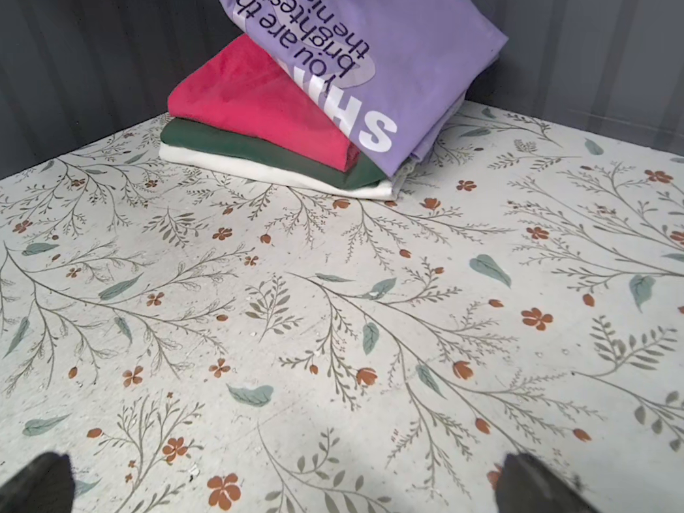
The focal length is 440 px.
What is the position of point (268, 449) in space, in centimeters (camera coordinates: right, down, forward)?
(-3.9, 9.2, 22.9)

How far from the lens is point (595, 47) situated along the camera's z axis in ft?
1.425

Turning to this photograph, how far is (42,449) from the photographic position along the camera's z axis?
23.0 cm

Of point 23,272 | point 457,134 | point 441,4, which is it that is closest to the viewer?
point 23,272

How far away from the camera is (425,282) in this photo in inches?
12.27

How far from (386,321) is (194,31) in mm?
555

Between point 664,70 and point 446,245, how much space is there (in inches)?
10.13

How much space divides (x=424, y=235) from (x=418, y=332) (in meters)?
0.090

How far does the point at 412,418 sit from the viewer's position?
0.241 meters

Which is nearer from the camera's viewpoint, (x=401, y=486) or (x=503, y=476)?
(x=503, y=476)

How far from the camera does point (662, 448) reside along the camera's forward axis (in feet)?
0.752

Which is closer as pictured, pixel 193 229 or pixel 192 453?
pixel 192 453

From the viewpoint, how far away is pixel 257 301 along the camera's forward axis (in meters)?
0.305

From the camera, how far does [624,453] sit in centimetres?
22.7

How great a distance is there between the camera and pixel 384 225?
359 millimetres

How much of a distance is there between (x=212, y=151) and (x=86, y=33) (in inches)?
11.22

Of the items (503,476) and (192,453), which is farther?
(192,453)

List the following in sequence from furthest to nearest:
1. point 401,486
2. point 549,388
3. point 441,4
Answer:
1. point 441,4
2. point 549,388
3. point 401,486

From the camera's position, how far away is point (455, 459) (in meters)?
0.225

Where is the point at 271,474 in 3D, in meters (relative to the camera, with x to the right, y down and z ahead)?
(-0.036, 0.100, 0.221)

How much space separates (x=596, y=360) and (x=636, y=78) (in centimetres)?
29.1

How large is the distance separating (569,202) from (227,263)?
0.891 ft

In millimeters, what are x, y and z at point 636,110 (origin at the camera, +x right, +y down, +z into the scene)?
(269, -129, 439)
